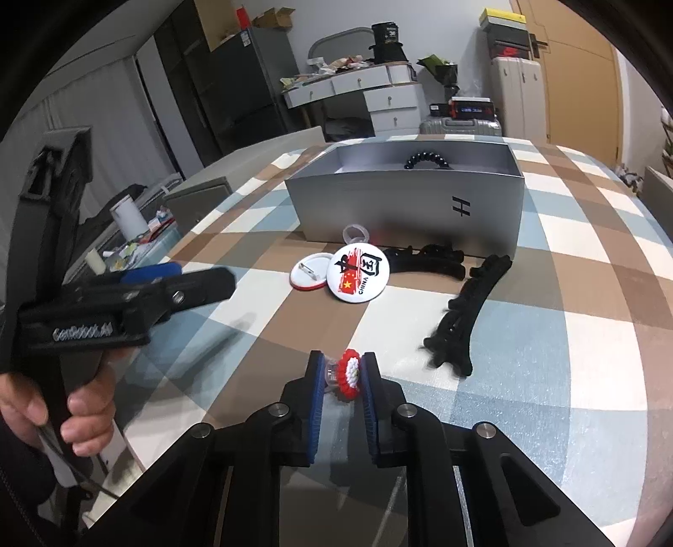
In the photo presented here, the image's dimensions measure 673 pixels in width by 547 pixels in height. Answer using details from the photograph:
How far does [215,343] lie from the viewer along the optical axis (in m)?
0.175

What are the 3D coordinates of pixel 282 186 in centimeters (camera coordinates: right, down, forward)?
(-10.3, -17.9, 40.6)

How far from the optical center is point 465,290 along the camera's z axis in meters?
0.142

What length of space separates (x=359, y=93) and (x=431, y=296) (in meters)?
2.223

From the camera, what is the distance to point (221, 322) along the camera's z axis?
0.191 meters

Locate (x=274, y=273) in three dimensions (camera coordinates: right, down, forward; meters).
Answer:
(-0.061, -0.016, 0.220)

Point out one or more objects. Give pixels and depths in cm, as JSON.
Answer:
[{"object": "grey box", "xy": [461, 206], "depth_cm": 15.1}, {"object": "white badge", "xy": [362, 272], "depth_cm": 17.2}]

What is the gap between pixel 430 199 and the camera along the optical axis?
0.520 feet

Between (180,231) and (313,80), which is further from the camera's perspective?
(313,80)

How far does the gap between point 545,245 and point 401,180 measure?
0.131 metres

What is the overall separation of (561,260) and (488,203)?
0.268 ft

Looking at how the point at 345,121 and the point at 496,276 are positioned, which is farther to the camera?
the point at 345,121

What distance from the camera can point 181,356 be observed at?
0.571ft

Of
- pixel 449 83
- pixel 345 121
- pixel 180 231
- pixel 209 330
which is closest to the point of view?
pixel 209 330

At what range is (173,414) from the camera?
0.442 feet

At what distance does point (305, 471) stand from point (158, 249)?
0.920 m

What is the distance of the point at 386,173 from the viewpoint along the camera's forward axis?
160mm

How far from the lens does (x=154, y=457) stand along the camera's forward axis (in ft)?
0.361
